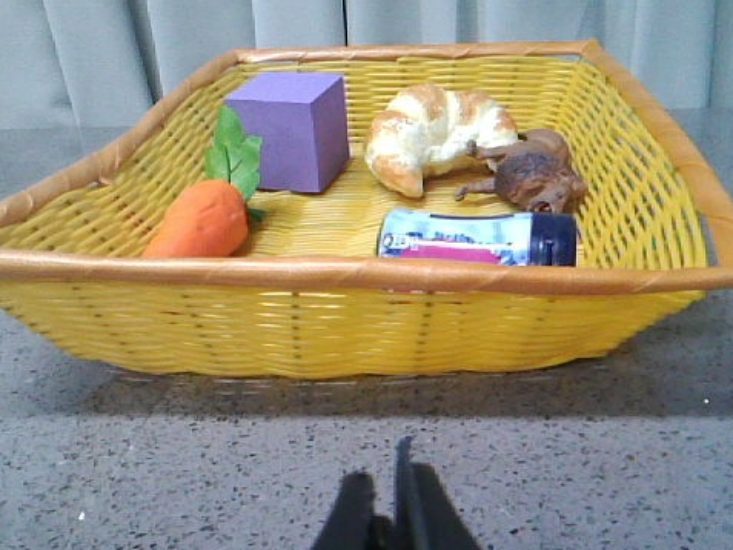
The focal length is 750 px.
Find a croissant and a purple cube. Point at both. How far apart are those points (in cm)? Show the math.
Croissant: at (420, 135), depth ≈ 47.5 cm
Purple cube: at (297, 109), depth ≈ 46.2 cm
Gap across the image ≈ 7.7 cm
Depth gap = 47.5 - 46.2 = 1.3 cm
Total distance = √(gap across the image² + depth gap²) = √(7.7² + 1.3²) = 7.8 cm
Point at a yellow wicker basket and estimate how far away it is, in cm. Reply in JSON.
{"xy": [308, 304], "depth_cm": 25.4}
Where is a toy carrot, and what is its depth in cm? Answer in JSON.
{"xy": [205, 225], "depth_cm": 37.5}
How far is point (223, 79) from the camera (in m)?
0.553
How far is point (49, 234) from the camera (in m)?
0.331
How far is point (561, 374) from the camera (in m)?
0.302
